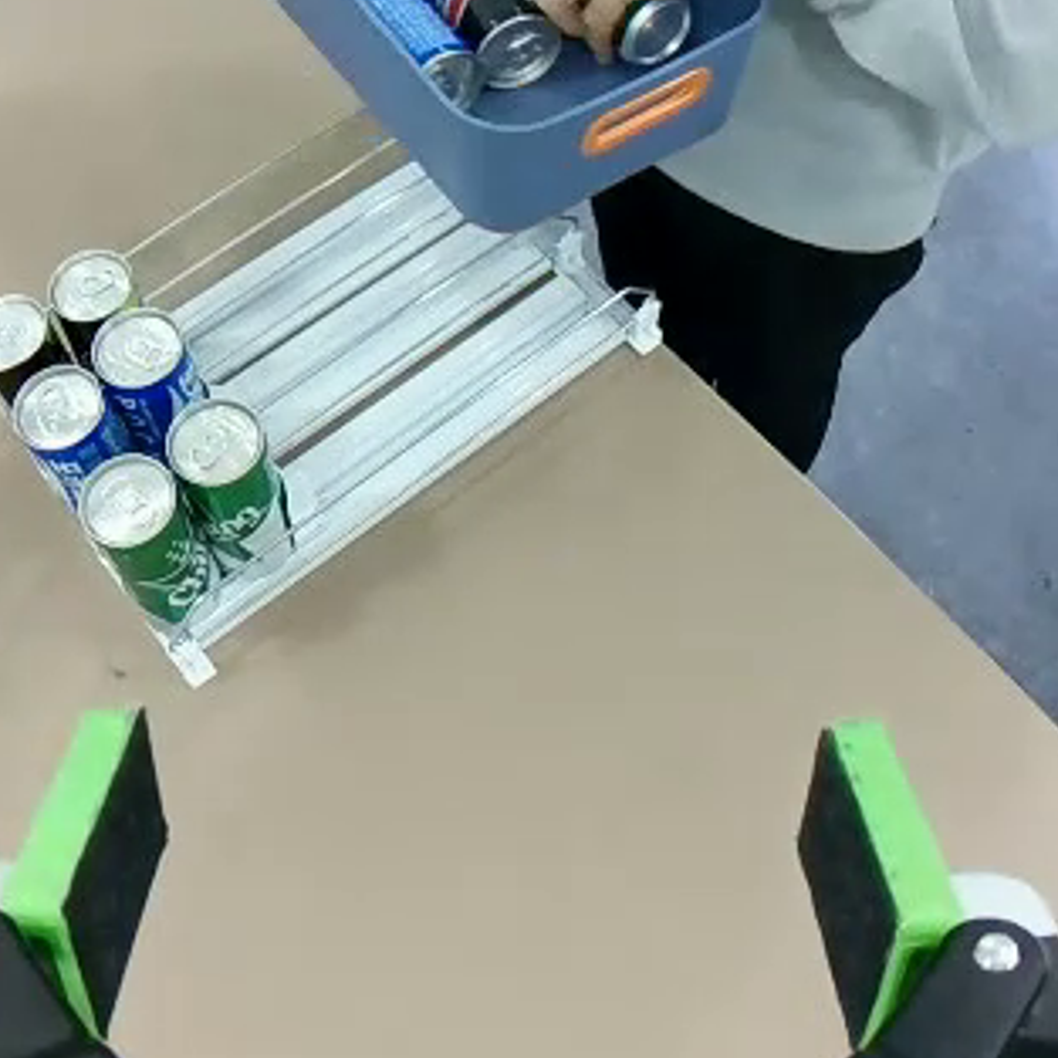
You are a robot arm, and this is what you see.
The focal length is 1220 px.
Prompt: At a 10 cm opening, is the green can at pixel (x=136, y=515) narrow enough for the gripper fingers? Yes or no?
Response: yes

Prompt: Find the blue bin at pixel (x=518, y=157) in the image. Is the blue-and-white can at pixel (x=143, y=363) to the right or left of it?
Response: left

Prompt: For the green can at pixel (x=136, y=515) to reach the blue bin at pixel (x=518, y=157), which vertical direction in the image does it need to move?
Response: up

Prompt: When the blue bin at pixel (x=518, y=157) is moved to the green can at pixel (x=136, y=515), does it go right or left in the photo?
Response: left

